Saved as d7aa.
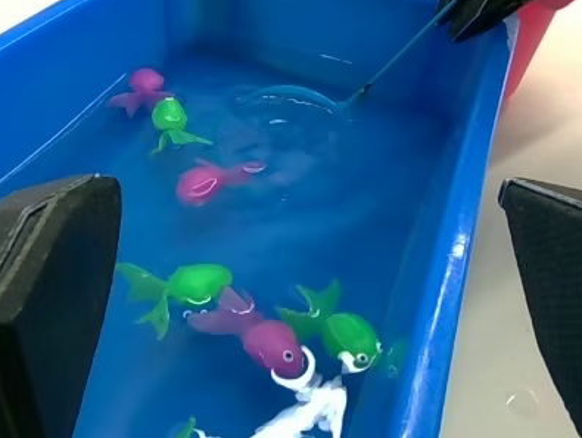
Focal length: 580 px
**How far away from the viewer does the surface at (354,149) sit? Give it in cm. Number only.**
30.2

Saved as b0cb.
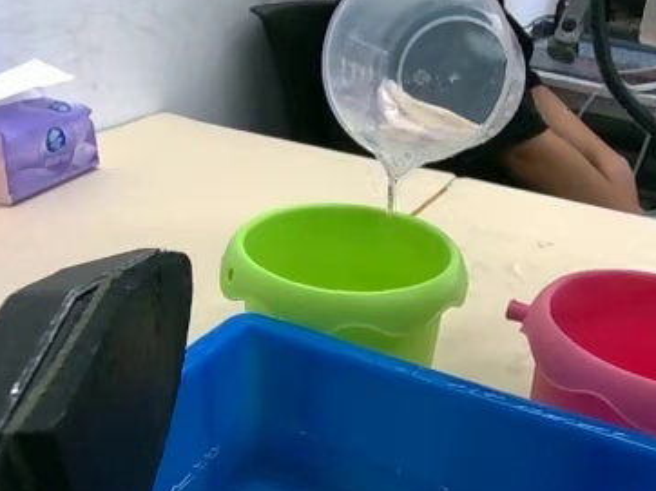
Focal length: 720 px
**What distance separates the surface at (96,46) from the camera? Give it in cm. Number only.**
81.5

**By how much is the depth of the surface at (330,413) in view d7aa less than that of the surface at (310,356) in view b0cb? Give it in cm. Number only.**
9.5

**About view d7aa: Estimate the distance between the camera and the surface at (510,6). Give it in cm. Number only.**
25.1

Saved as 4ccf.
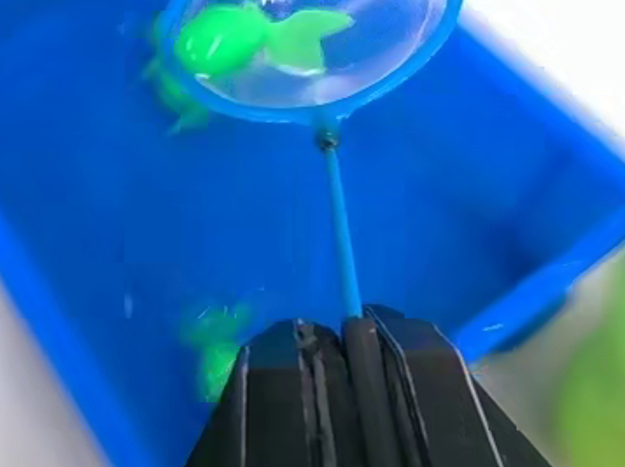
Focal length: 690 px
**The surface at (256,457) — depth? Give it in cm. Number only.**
6.0

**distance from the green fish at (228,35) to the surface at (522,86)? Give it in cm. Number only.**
11.0

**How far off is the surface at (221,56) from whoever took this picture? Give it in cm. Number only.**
18.3

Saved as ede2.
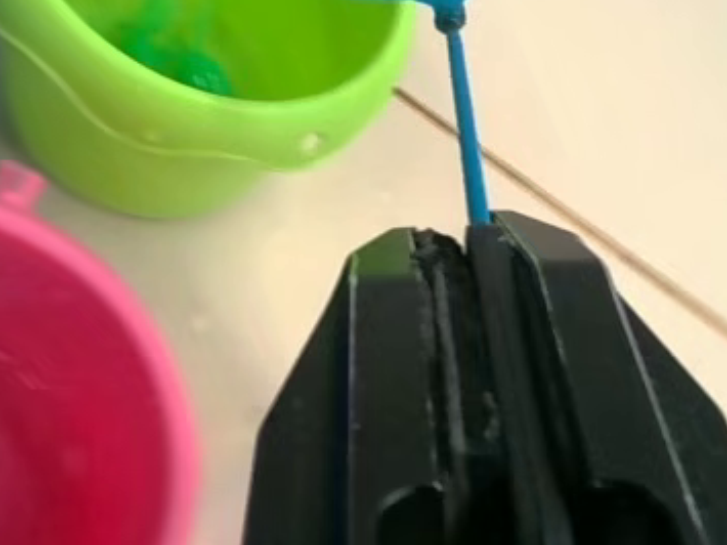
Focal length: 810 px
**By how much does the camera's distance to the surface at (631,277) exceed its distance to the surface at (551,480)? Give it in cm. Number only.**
27.7

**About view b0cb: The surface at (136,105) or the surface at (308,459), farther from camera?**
surface at (136,105)

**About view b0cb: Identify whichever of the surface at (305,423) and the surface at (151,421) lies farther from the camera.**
surface at (305,423)

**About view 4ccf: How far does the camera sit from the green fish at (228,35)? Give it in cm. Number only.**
18.5

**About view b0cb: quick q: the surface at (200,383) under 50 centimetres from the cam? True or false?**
true

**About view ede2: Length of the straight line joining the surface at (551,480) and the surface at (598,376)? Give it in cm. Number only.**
0.9

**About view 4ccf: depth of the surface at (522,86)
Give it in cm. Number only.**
24.2

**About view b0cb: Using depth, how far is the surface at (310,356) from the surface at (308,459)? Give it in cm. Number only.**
5.1

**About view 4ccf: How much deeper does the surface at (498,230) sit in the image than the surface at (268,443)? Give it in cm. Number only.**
20.9

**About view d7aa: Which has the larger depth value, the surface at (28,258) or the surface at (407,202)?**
surface at (407,202)

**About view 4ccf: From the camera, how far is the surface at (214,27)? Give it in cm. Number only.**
18.6

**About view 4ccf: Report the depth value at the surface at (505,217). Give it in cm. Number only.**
26.8

